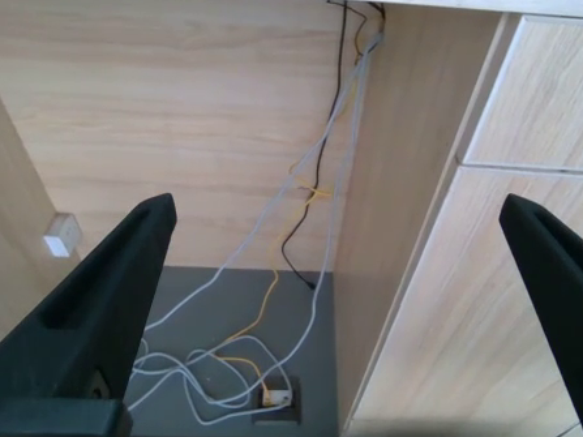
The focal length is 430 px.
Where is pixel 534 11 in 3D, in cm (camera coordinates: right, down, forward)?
(15.3, -13.0, 27.5)

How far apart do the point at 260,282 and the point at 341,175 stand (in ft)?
1.329

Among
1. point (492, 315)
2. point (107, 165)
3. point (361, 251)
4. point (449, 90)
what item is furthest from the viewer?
point (107, 165)

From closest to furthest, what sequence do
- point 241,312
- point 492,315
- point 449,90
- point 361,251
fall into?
1. point 449,90
2. point 492,315
3. point 361,251
4. point 241,312

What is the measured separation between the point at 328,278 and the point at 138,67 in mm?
711

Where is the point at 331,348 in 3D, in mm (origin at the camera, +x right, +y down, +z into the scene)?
(103, 331, 1110)

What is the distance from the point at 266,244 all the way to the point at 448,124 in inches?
33.42

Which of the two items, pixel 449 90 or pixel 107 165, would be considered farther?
pixel 107 165

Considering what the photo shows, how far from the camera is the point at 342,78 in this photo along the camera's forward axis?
2.759ft

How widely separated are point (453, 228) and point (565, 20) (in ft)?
0.654

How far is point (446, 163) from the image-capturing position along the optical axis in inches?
15.35

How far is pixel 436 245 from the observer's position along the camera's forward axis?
0.442 m

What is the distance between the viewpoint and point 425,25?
0.490m

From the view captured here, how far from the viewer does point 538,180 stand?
37.6 centimetres

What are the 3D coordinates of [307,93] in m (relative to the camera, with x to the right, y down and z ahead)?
(0.032, -0.245, 0.879)

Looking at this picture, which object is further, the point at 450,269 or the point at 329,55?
the point at 329,55

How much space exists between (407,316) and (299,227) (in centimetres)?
62.3

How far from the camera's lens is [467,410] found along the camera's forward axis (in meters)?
0.750

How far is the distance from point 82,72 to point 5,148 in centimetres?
23.9

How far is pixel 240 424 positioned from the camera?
1002 mm

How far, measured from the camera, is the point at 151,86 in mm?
893

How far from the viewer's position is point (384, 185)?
2.121 ft

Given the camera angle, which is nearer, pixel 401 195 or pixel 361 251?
pixel 401 195
